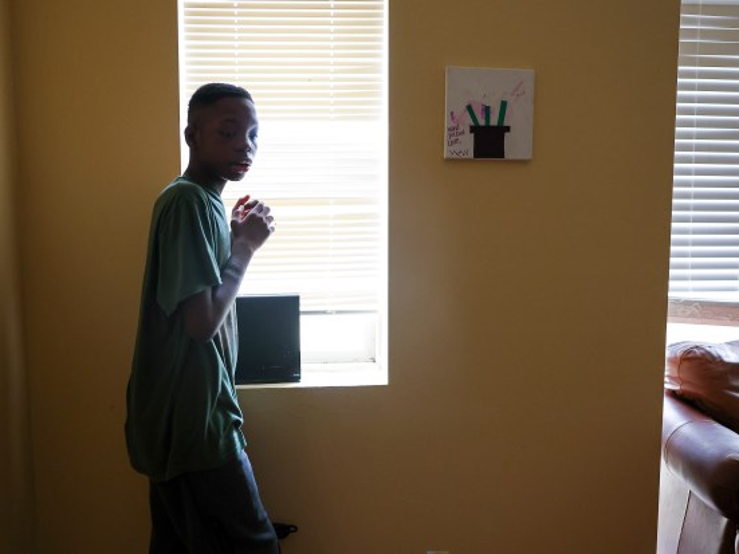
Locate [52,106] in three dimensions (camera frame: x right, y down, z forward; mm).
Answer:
(-885, -476, 1591)

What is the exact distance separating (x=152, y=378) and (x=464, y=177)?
1030mm

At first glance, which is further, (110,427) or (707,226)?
(707,226)

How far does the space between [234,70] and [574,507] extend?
1.72 meters

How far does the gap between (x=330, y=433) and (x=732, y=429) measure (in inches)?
52.3

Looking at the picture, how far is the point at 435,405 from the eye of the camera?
176 centimetres

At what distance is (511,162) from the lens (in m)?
1.73

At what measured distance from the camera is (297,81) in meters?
1.74

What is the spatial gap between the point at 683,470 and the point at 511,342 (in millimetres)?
627

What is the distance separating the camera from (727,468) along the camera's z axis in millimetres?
1573

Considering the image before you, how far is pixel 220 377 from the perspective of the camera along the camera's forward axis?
1297 millimetres

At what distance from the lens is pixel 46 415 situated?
1.66 m

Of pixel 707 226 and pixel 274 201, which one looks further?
pixel 707 226

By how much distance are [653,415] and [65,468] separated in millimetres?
1812

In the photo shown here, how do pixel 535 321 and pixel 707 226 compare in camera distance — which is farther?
pixel 707 226

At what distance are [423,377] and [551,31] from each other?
1099 millimetres

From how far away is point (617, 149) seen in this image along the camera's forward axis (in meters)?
1.77

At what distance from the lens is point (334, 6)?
1717 mm

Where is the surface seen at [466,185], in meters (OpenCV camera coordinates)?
(0.29, -0.27, 1.72)

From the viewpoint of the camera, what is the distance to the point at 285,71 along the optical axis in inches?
68.2

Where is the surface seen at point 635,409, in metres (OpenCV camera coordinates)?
(0.84, 0.42, 1.84)
